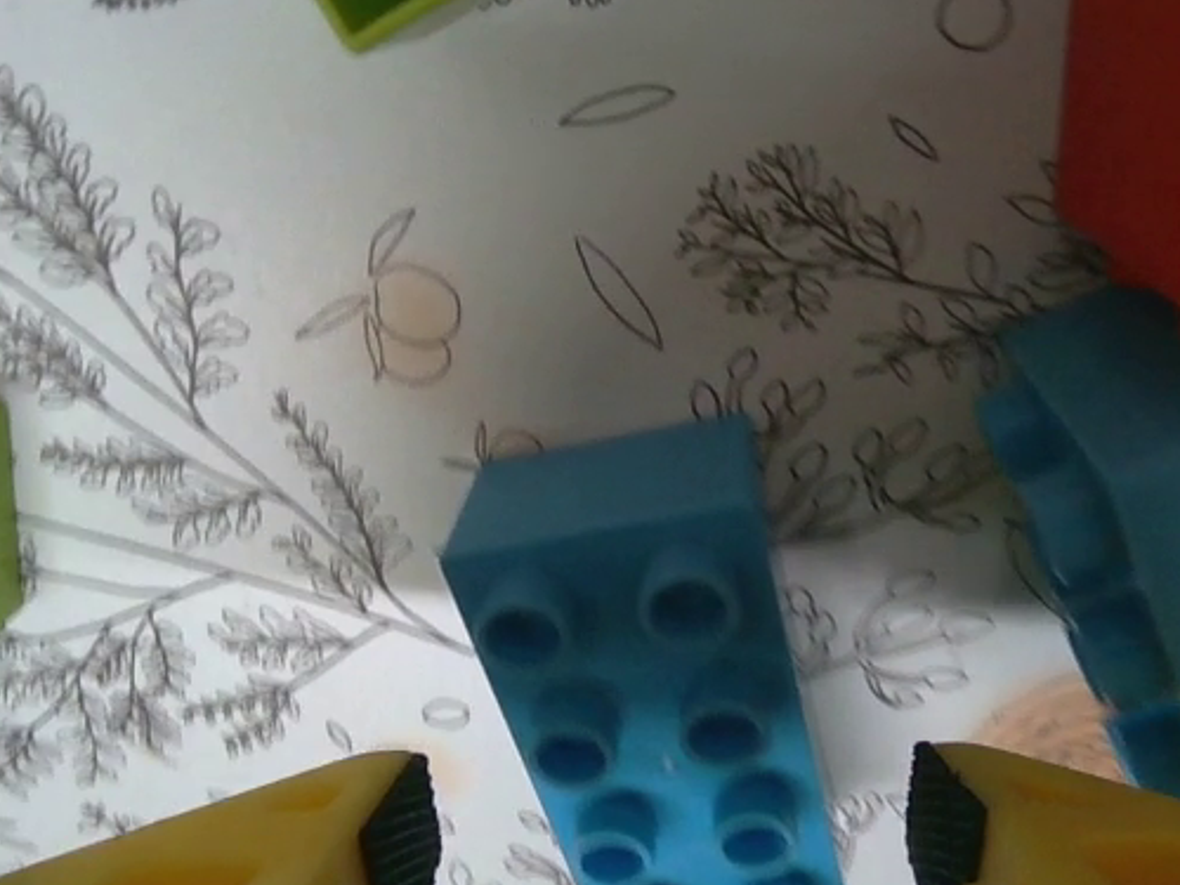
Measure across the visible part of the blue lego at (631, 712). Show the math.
Physical span ≈ 3.0 cm
Edge pixels: (513, 737), (797, 678)
Span in pixels = sqrt((797 - 513)^2 + (737 - 678)^2) = 290 px
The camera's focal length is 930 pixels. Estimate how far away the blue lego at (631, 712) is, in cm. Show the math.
Distance from the camera = focal length * physical span / span in pixels = 930 * 3.0 / 290 = 9.6 cm
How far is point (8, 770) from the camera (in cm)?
13.4
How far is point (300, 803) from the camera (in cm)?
7.8
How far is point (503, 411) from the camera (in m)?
0.103
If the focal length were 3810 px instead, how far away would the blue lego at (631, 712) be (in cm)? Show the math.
Distance from the camera = focal length * physical span / span in pixels = 3810 * 3.0 / 290 = 39.4 cm
